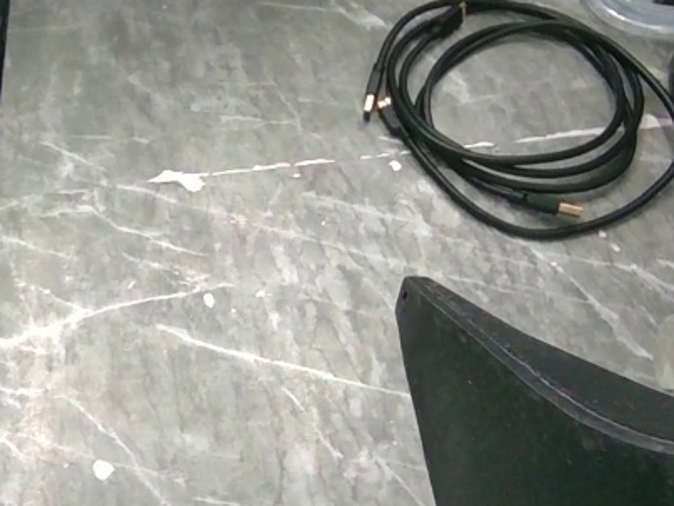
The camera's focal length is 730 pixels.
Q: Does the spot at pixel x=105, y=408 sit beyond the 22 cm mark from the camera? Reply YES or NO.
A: YES
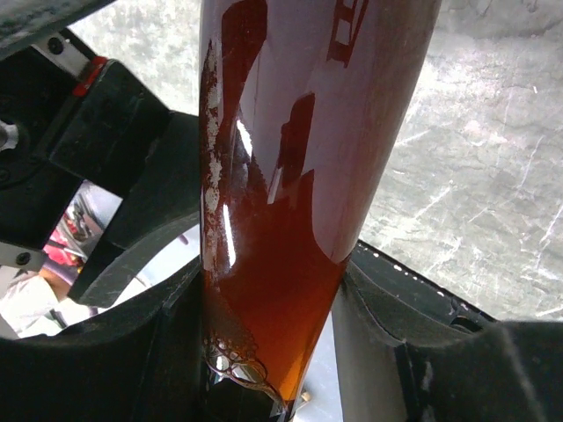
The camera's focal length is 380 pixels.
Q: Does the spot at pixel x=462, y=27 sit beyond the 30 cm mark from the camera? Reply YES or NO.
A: NO
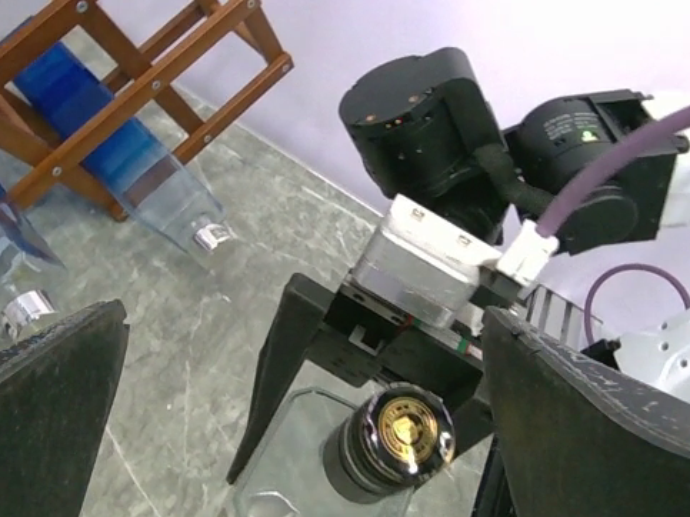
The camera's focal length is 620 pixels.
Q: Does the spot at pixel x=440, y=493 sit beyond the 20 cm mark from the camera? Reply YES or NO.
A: YES
